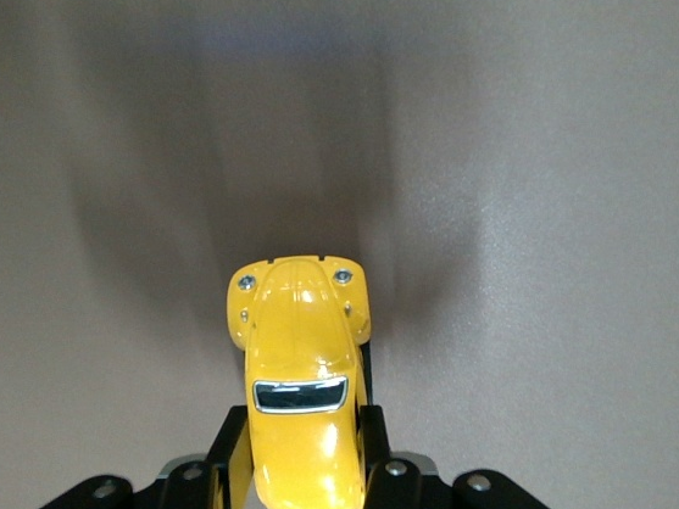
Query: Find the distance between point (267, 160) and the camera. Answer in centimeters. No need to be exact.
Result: About 16 cm.
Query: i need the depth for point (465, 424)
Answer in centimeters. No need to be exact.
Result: About 18 cm.
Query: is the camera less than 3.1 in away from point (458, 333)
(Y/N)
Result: N.
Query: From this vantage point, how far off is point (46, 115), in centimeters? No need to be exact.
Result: About 16 cm.
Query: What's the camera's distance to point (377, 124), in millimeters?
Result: About 153 mm.
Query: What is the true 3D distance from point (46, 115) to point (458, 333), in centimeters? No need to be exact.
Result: About 16 cm.
